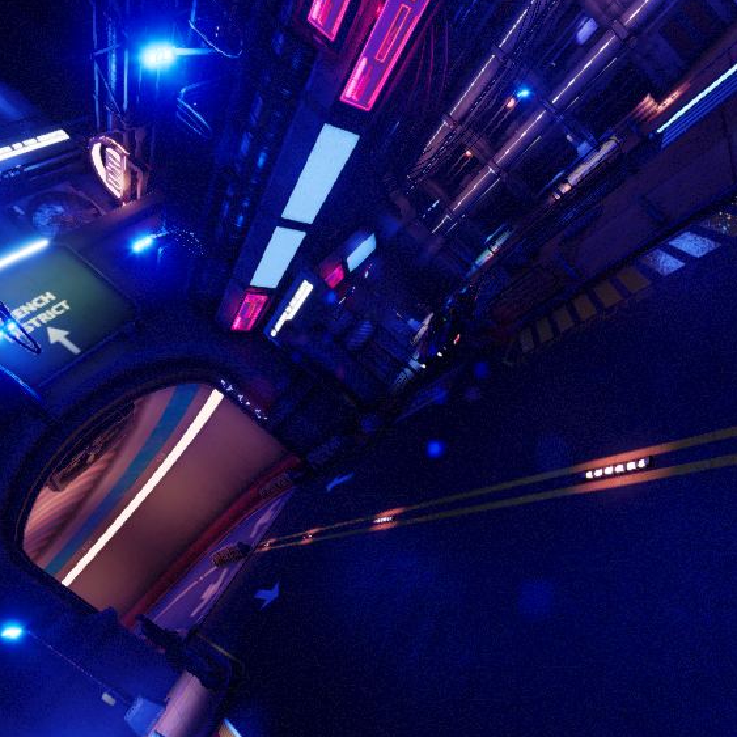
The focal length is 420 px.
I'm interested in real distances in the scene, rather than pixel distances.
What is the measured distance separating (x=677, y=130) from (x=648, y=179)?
4595 millimetres

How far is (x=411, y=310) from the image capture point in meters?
34.6

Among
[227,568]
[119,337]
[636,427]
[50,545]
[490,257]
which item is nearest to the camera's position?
[636,427]

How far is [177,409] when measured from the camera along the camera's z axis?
32315mm

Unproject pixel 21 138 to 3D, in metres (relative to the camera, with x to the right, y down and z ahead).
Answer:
(-19.92, -13.25, 24.25)

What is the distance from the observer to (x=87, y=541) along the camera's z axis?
139ft

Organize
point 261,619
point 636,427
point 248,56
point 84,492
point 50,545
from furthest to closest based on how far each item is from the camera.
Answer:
point 50,545 → point 84,492 → point 261,619 → point 248,56 → point 636,427

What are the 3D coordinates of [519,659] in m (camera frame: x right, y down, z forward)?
(2.09, 4.02, 5.82)

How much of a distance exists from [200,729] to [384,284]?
28616 mm

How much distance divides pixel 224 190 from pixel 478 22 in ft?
59.2

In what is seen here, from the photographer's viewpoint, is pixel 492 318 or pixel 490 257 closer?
pixel 492 318

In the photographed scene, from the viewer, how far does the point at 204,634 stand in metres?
19.9

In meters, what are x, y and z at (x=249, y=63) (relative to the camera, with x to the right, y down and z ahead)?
(-3.74, -9.60, 13.10)

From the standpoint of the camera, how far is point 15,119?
2858 centimetres

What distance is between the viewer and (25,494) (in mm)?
19749

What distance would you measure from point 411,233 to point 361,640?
30.0m

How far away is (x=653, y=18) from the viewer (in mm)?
21897

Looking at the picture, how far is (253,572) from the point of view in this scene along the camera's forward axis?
20814 millimetres

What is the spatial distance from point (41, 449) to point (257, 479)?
17.2 metres

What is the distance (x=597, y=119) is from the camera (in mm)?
26386

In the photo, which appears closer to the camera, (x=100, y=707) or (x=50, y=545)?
(x=100, y=707)

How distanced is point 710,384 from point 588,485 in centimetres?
245
